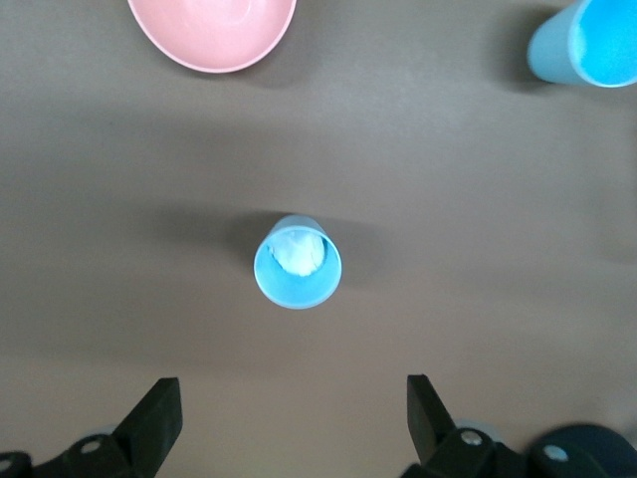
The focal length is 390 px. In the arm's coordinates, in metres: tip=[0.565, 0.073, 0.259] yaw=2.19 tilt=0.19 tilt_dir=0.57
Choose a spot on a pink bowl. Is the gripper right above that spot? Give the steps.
Pink bowl: pixel (209, 35)
Where the gripper would land: (310, 223)
Gap right in the picture ≈ -0.086 m
Gap up in the picture ≈ 0.177 m
Picture right, in the arm's axes = (cos(yaw), sin(yaw)) = (cos(2.19), sin(2.19)) = (-0.580, 0.814)
Picture up, in the arm's axes = (-sin(yaw), cos(yaw)) = (-0.814, -0.580)
Move = gap right · picture right + gap up · picture up = -0.086 · (-0.580, 0.814) + 0.177 · (-0.814, -0.580) = (-0.094, -0.173) m
New position = tip + move = (0.565, 0.073) + (-0.094, -0.173) = (0.471, -0.100) m
Length of the move = √((-0.094)² + (-0.173)²) = 0.197 m
Lined up (within 0.02 m)? 0.197 ≥ 0.02, so no
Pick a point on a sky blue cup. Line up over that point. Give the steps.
Sky blue cup: pixel (291, 291)
Where the gripper would land: (310, 223)
Gap right in the picture ≈ -0.018 m
Gap up in the picture ≈ -0.053 m
Picture right, in the arm's axes = (cos(yaw), sin(yaw)) = (cos(2.19), sin(2.19)) = (-0.580, 0.814)
Picture up, in the arm's axes = (-sin(yaw), cos(yaw)) = (-0.814, -0.580)
Move = gap right · picture right + gap up · picture up = -0.018 · (-0.580, 0.814) + (-0.053) · (-0.814, -0.580) = (0.054, 0.016) m
New position = tip + move = (0.565, 0.073) + (0.054, 0.016) = (0.619, 0.089) m
Length of the move = √(0.054² + 0.016²) = 0.056 m
Lined up before moving (within 0.02 m)? 0.056 ≥ 0.02, so no
